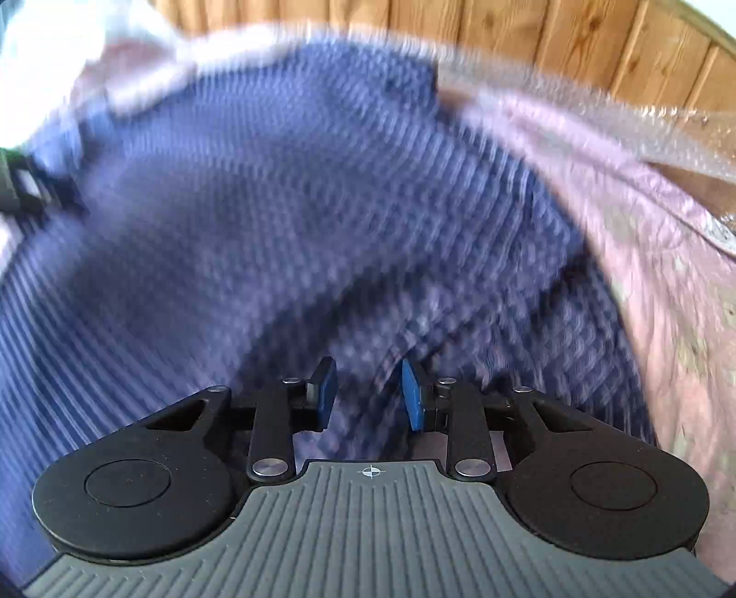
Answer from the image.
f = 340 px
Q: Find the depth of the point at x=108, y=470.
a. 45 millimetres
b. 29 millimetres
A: a
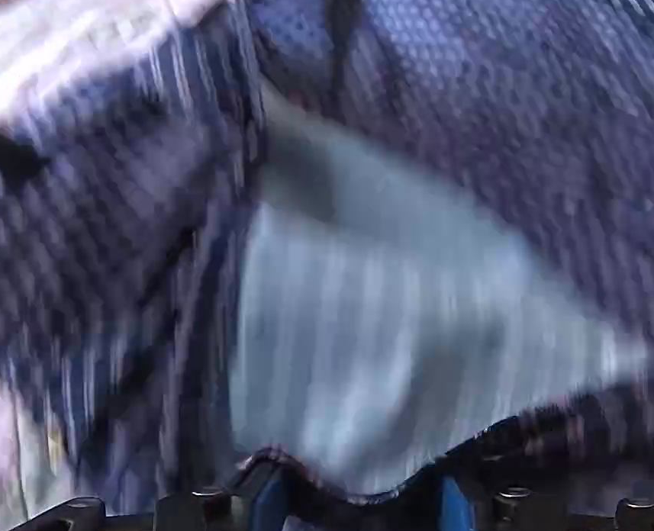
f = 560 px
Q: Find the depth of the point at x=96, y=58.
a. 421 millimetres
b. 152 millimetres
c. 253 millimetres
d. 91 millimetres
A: a
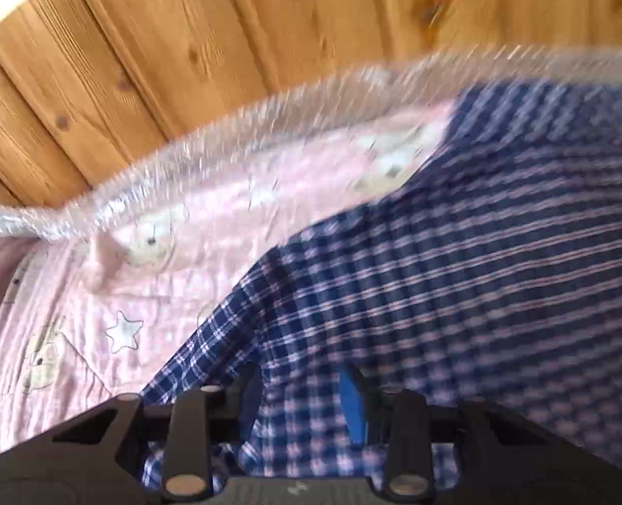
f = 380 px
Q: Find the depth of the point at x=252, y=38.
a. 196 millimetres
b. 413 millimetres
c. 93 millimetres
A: a
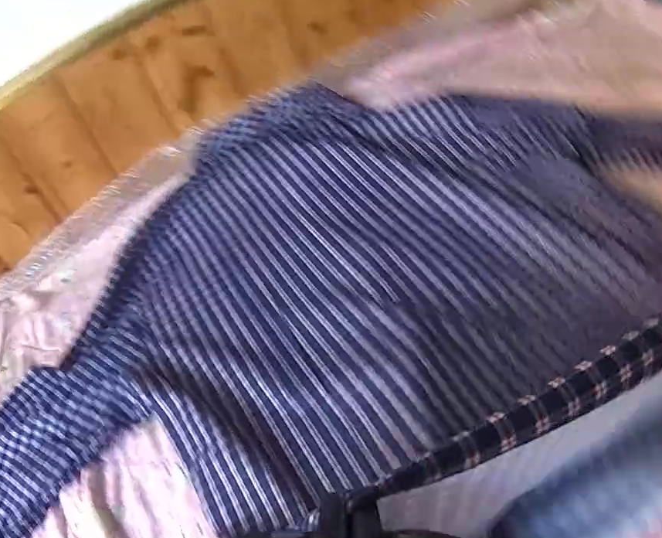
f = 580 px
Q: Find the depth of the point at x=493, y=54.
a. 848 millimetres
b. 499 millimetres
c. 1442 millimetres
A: b
